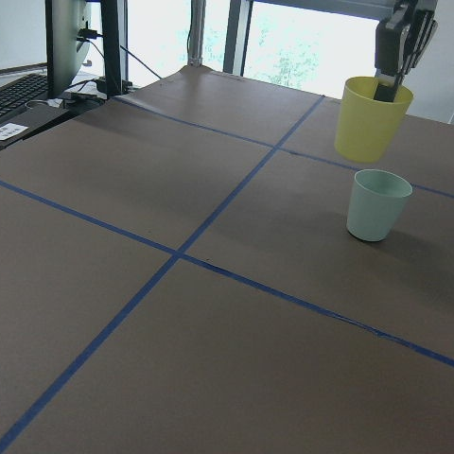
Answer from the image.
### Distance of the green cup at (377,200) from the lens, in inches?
22.9 inches

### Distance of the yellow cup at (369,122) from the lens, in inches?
20.6 inches

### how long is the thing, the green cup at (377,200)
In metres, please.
0.102 metres

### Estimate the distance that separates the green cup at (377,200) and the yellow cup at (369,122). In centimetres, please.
11.2 centimetres

